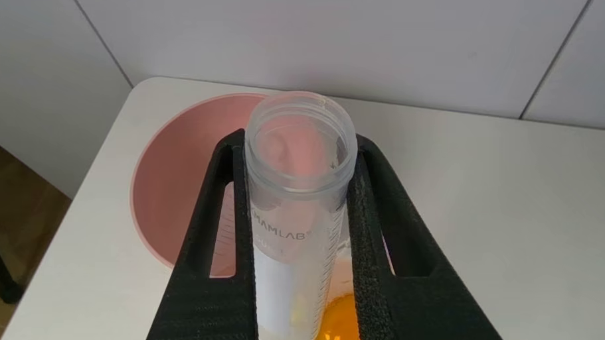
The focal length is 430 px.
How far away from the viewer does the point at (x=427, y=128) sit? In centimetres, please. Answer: 40.1 cm
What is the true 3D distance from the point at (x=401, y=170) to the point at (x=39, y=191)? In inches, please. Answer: 51.3 in
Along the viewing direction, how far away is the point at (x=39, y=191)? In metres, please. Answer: 1.295 m
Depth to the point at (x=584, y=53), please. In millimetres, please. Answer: 320 mm
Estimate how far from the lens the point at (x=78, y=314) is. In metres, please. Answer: 0.350 m
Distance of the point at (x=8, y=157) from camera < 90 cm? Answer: no
